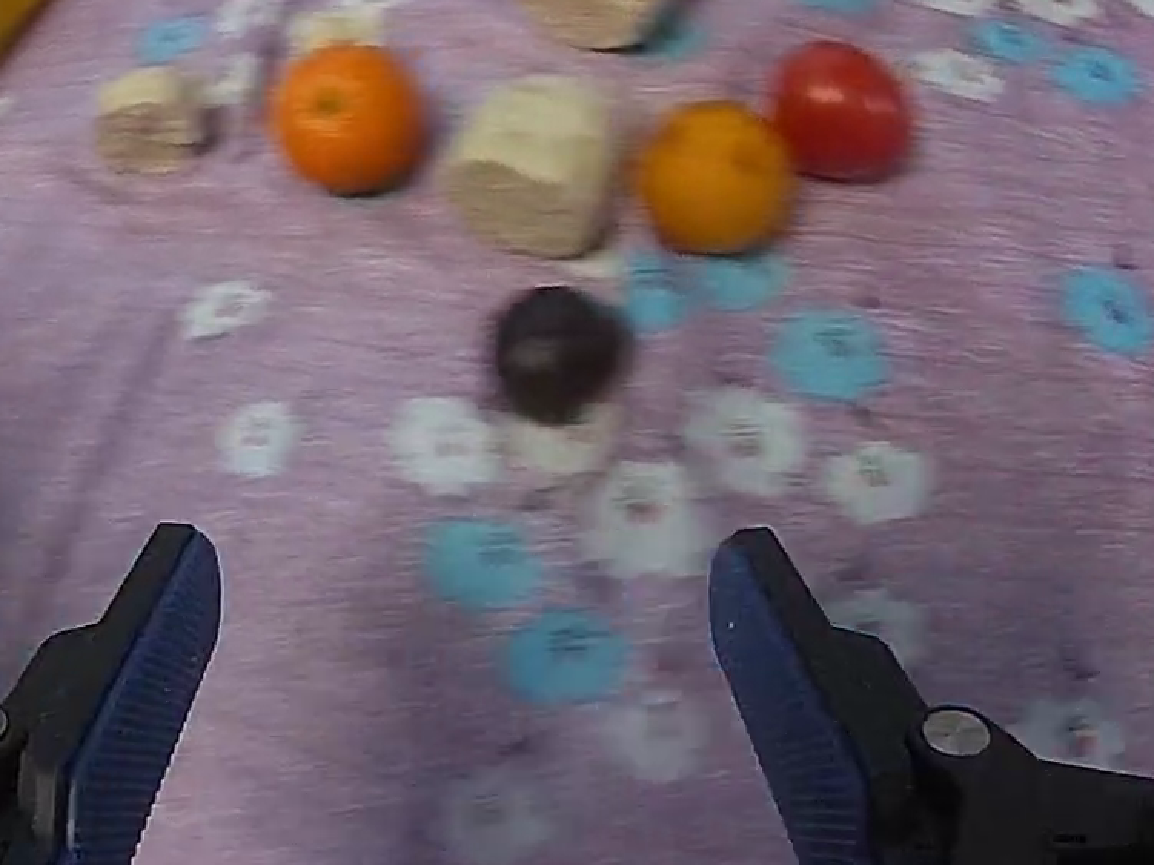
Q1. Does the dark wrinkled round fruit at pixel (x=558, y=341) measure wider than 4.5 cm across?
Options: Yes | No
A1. No

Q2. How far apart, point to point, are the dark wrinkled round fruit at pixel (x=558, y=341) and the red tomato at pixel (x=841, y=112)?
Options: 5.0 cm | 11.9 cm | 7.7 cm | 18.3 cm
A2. 7.7 cm

